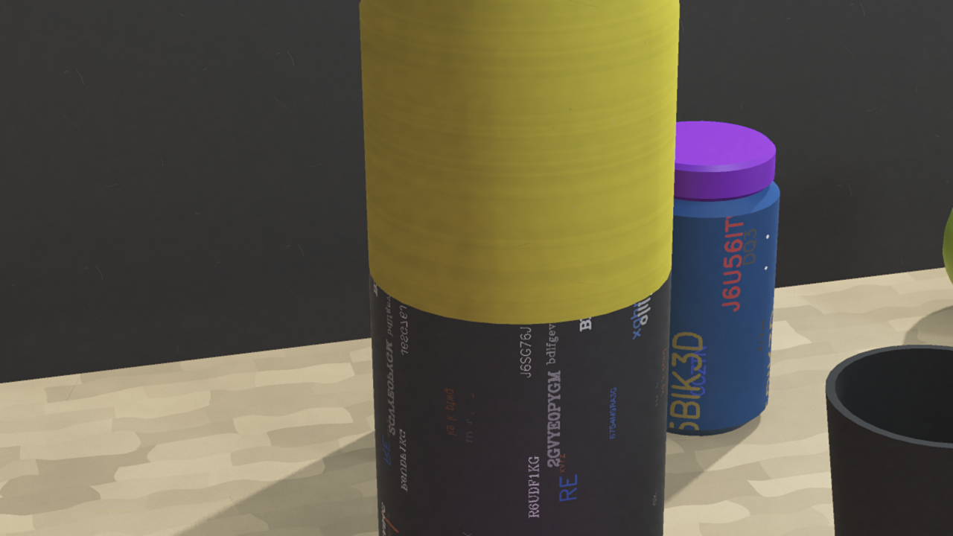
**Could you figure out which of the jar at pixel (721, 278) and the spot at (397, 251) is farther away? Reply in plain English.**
Looks like the jar at pixel (721, 278).

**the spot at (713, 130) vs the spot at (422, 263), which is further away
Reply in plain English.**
That's the spot at (713, 130).

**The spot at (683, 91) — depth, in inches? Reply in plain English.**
Maybe 38.5 inches.

